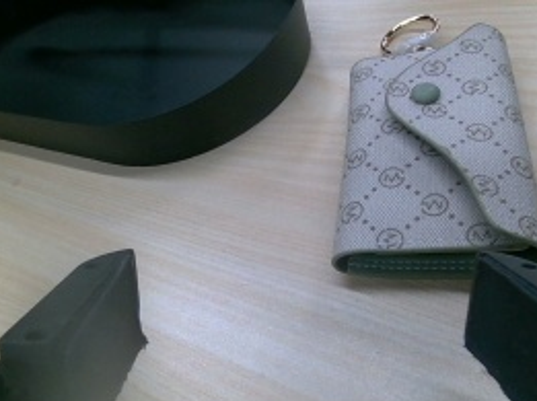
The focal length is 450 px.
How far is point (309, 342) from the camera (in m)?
0.155
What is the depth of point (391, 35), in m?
0.230
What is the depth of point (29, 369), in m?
0.064
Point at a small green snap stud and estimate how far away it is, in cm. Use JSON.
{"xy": [424, 93], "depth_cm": 16.3}
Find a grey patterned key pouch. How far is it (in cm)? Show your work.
Location: (441, 200)
Opposite edges: (345, 175), (524, 140)
Size in pixels = sqrt((524 - 345)^2 + (175 - 140)^2) = 182 px
True size: about 6.0 cm
Distance = focal length * true size / size in pixels = 450 * 6.0 / 182 = 14.8 cm
